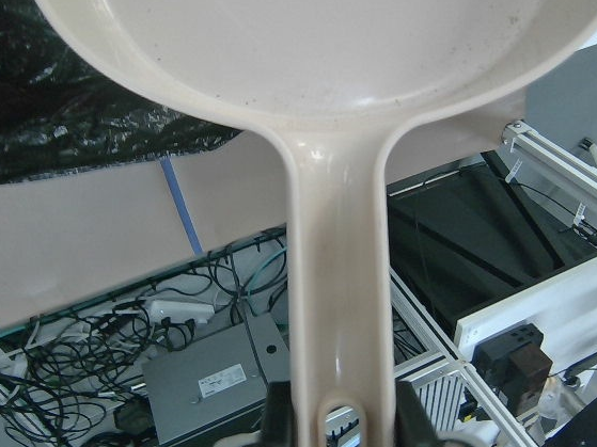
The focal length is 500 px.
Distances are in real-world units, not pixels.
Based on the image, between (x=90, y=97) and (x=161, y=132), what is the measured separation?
71 mm

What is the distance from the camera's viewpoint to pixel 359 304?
0.512 ft

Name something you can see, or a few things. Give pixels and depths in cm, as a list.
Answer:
- dustpan (333, 82): 22.1 cm

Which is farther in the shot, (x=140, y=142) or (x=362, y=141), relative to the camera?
(x=140, y=142)

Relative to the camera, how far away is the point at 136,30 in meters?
0.205

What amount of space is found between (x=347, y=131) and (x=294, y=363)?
0.079 meters

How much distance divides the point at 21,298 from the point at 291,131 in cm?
48.5

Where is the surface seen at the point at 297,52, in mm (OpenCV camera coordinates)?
(0, -75, 221)

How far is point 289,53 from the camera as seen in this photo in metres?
0.220

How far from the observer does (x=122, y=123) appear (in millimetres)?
459

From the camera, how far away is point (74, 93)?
427mm

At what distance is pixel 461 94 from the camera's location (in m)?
0.188

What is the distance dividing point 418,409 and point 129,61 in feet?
0.522

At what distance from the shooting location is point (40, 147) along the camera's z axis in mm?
439

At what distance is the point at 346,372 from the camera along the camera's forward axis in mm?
154

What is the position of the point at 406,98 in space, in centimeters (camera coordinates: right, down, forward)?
(4.7, -5.4, 21.6)

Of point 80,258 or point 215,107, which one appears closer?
point 215,107

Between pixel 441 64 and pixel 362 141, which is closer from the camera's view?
pixel 362 141
